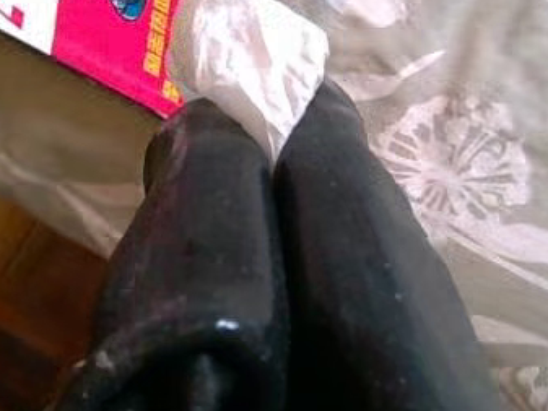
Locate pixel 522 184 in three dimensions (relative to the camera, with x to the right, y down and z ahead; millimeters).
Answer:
(91, -8, 244)

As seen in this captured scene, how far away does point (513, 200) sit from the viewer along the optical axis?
0.802 feet

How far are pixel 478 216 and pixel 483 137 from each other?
2.9 centimetres

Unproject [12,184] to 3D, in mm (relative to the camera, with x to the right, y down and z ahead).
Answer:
(-104, -8, 248)

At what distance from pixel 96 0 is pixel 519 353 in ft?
0.67

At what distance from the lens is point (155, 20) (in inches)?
8.38

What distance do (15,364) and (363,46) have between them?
0.57m

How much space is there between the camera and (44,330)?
26.09 inches

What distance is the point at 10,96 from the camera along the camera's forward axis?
22.7cm

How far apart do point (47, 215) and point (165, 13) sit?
0.10 metres

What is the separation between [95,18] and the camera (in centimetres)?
21.2

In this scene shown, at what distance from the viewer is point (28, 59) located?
0.733 ft

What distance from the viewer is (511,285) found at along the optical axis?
9.79 inches

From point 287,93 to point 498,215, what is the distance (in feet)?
0.60

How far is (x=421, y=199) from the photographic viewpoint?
244 millimetres

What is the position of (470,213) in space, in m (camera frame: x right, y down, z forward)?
(0.072, 0.003, 0.245)

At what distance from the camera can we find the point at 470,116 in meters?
0.24

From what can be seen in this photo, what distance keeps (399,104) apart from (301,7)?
0.164 ft
